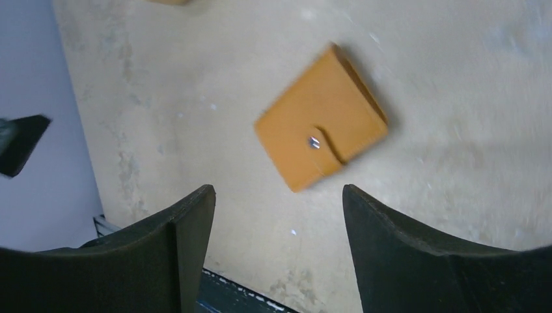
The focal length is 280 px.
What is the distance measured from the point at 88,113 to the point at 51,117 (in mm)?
125

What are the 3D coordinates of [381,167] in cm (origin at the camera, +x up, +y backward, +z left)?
(-0.4, -21.1, -7.4)

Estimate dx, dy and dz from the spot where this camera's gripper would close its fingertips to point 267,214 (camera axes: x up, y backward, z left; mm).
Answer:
(-41, -154, 13)

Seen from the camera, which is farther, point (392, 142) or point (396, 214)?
point (392, 142)

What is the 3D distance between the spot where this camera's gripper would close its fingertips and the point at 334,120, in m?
0.082

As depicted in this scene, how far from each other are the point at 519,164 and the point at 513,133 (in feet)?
0.060

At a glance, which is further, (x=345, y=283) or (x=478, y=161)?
(x=345, y=283)

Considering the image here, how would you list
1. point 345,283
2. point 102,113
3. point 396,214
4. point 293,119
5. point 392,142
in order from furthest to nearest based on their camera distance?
point 102,113
point 345,283
point 293,119
point 392,142
point 396,214

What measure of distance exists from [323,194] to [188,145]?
0.674 ft

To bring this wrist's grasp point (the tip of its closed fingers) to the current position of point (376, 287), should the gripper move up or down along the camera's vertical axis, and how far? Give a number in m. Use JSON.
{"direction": "down", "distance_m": 0.029}

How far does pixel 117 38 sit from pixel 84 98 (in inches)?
8.86

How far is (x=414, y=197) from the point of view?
0.200 meters

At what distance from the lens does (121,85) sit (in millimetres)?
457

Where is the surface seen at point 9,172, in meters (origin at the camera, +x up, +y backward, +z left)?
(-0.012, -0.314, 0.306)

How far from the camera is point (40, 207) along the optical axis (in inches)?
24.47

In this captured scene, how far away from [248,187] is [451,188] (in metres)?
0.196

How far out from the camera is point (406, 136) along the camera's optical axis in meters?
0.194

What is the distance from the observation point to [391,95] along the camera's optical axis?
0.194 meters

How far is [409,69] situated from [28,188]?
76.9cm

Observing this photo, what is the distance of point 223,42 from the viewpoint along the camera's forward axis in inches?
11.25

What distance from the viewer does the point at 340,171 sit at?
0.234m

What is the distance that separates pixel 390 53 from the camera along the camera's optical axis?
0.188m

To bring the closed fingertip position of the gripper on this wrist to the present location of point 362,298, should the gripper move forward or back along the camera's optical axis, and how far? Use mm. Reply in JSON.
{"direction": "back", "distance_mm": 34}

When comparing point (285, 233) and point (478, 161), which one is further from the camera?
point (285, 233)

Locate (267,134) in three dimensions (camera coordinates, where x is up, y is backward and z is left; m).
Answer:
(0.024, -0.251, 0.013)

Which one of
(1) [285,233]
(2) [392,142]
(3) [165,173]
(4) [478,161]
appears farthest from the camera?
(3) [165,173]

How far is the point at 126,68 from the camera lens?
43.2cm
